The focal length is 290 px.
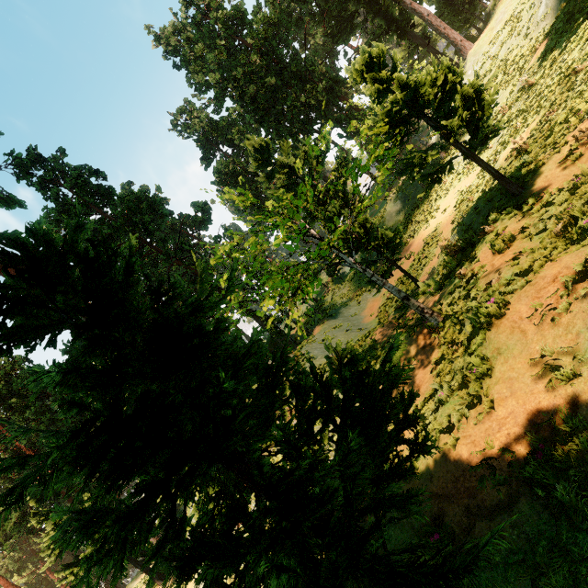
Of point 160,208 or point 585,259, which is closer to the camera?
point 585,259

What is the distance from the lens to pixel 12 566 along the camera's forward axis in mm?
49438

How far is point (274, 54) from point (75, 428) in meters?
42.8

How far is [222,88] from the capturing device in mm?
45375

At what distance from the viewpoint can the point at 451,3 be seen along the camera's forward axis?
3225 centimetres

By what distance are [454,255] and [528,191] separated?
310 centimetres

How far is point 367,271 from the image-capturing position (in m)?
8.99

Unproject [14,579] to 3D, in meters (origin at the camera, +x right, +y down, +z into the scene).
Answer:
(-55.37, 56.46, 58.19)

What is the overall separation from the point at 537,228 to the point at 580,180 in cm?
121

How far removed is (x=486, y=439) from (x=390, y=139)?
7974 mm

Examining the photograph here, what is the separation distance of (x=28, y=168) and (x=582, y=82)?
37.5 meters

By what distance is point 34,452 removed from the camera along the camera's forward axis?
27.5 m

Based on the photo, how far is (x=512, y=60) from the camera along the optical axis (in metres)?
21.4

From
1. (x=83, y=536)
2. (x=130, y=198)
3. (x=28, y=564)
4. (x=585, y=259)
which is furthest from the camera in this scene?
(x=28, y=564)

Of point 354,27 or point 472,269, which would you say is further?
point 354,27

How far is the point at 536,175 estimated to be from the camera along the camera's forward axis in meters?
8.57

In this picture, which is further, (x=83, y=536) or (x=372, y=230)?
(x=372, y=230)

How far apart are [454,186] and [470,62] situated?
53.9 feet

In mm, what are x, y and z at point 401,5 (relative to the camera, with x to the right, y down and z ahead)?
(11132, -29957, 30578)

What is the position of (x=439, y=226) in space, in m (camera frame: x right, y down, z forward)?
(10.08, -4.68, 20.36)

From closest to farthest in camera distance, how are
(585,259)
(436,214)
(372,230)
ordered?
(585,259)
(372,230)
(436,214)

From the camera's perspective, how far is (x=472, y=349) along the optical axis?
6055 millimetres

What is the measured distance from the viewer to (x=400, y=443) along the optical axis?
110 inches
